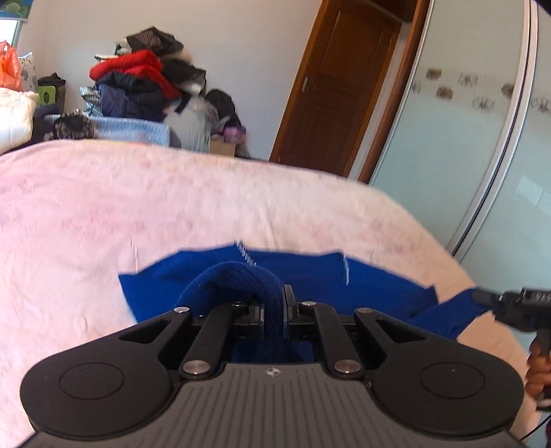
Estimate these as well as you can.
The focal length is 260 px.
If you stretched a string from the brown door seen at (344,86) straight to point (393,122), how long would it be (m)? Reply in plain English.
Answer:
1.159 metres or so.
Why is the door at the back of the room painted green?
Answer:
The door isn't green; it's brown.
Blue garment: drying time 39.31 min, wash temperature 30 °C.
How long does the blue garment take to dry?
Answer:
39.31 min
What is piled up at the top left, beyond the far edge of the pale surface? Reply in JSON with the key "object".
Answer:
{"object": "pile of clothes"}
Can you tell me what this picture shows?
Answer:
A robot's dark gripper is over a blue garment on a pale pink bed, with another gripper at the right, a heap of clothes behind and a brown door in the background.
